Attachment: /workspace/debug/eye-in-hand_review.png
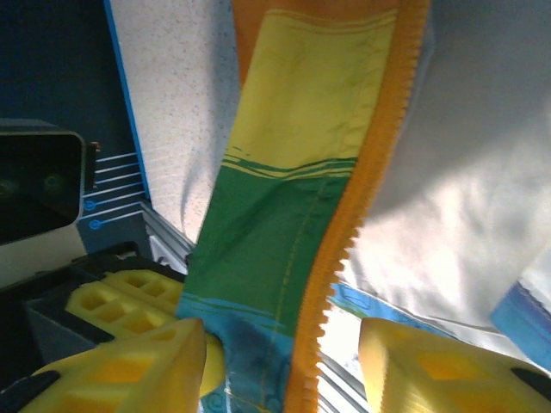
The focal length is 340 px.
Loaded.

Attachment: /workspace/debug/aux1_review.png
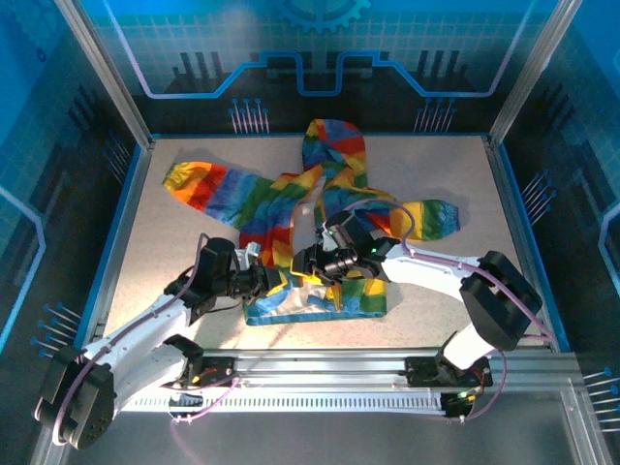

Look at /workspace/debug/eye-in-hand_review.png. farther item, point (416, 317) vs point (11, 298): Point (416, 317).
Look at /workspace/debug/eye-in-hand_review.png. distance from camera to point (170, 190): 47.0 cm.
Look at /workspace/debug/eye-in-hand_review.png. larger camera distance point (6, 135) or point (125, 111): Point (125, 111).
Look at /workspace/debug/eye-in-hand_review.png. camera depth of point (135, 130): 55.8 cm.
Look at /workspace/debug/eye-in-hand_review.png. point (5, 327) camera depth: 11.9 cm.
